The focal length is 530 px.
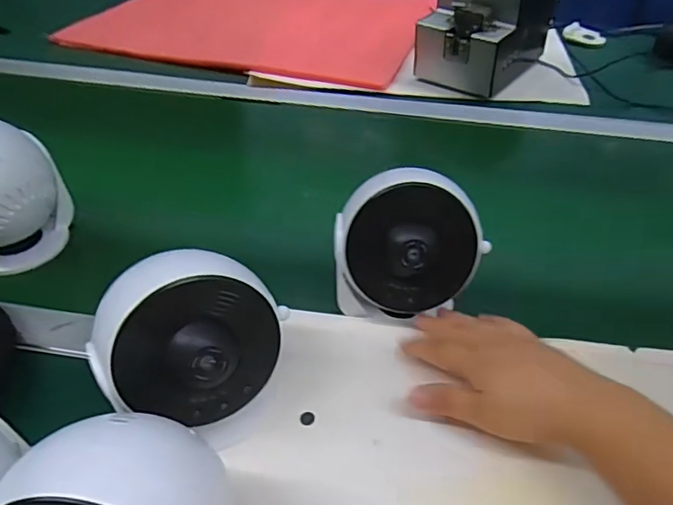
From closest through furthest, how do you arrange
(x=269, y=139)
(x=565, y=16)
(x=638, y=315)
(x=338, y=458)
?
1. (x=338, y=458)
2. (x=638, y=315)
3. (x=565, y=16)
4. (x=269, y=139)

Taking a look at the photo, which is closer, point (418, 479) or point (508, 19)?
point (418, 479)

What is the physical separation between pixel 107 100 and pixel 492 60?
1.04 metres

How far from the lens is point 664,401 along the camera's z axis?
36.9cm

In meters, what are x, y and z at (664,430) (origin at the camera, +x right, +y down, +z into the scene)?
(0.184, 0.100, 0.275)

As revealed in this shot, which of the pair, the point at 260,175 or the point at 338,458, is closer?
the point at 338,458

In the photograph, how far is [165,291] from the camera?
0.30 m

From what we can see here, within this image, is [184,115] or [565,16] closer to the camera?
[565,16]

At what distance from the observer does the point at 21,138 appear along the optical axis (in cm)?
47.5

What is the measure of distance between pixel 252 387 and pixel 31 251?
31.2 centimetres

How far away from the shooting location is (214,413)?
1.087 ft

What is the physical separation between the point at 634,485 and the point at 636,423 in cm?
3.4

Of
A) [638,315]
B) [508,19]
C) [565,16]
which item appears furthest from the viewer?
[565,16]

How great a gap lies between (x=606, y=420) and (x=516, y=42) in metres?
0.58

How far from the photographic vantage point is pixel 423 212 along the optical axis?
384 millimetres

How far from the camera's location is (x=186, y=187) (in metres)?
1.51

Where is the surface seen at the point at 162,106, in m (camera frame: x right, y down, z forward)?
(-0.430, -0.359, 1.414)

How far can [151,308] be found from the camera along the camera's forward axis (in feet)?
0.97

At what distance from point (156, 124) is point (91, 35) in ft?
1.70

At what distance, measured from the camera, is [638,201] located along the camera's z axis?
950 millimetres

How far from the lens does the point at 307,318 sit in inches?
15.78

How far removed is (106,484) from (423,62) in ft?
2.28

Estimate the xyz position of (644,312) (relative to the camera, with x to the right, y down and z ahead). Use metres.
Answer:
(0.554, 0.108, 0.903)
